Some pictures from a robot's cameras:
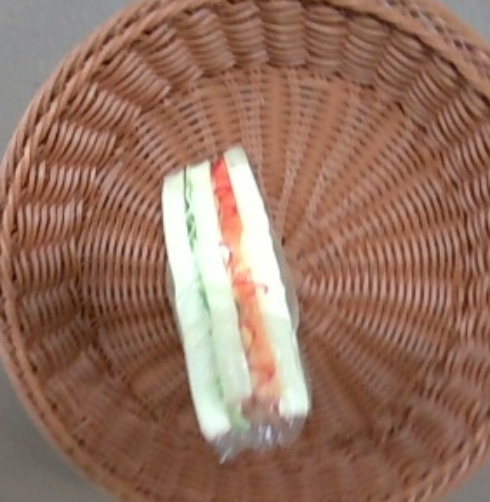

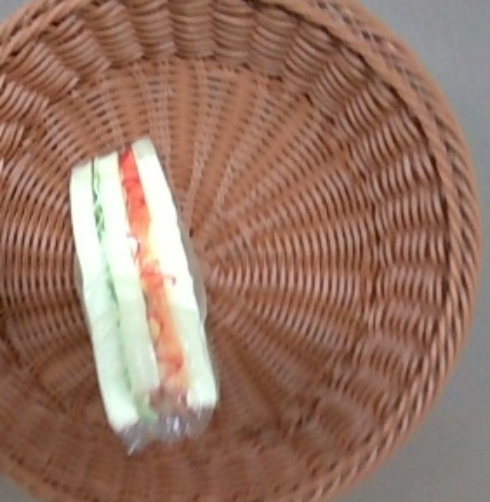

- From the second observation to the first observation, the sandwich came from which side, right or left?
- left
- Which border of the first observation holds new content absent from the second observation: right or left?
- left
